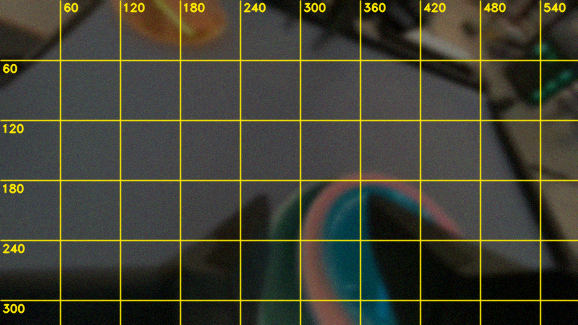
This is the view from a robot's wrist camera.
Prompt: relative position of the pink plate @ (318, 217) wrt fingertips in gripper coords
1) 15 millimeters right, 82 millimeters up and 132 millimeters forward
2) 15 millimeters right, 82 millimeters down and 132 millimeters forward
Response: 2)

